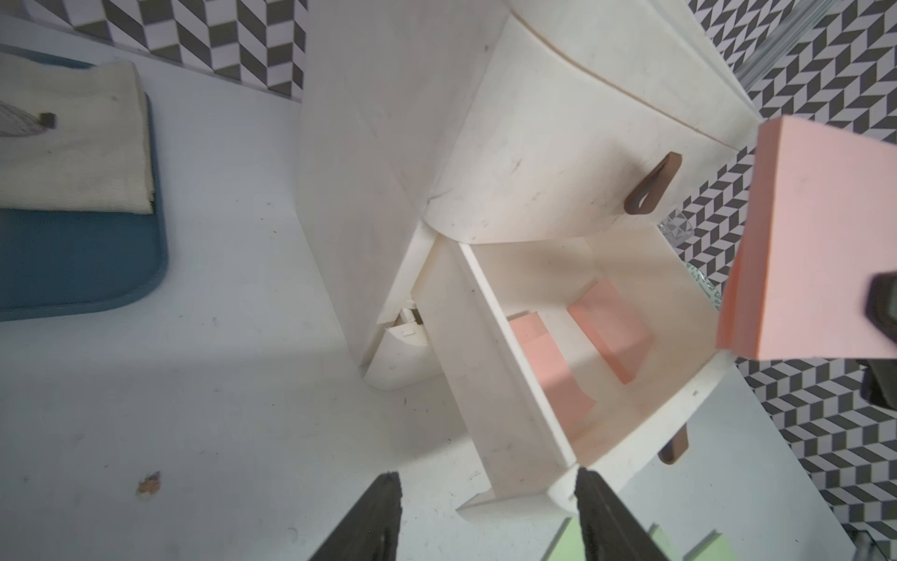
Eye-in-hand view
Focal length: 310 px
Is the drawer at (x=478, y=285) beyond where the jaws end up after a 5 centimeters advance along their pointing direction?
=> yes
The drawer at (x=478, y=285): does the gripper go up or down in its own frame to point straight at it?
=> up
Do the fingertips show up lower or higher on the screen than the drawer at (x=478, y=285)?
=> lower
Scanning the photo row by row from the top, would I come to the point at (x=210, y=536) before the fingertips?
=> no
